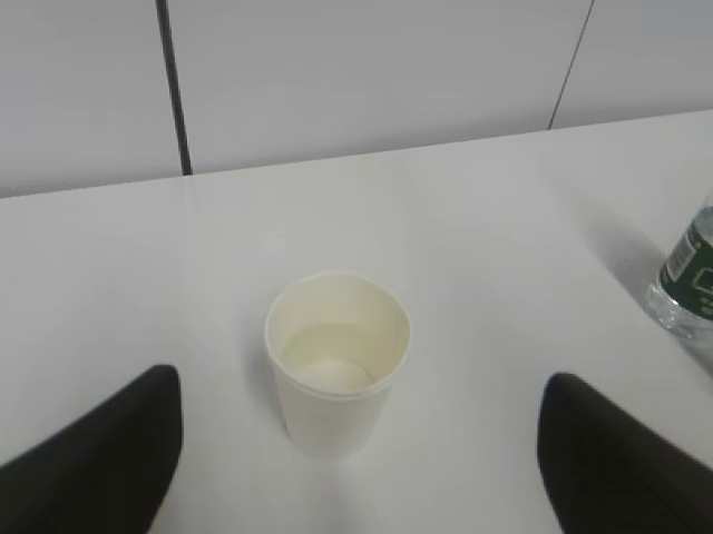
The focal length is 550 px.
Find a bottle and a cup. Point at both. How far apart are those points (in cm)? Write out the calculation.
Bottle: pixel (680, 295), depth: about 36.3 cm
Cup: pixel (338, 330), depth: about 30.5 cm
Difference in the image plane: about 22.3 cm
Depth difference = 36.3 - 30.5 = 5.8 cm
Distance = sqrt(difference in the image plane^2 + depth difference^2) = sqrt(22.3^2 + 5.8^2) = 23.0 cm
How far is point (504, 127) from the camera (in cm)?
56.0
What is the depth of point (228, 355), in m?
0.333
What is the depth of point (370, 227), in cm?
43.3
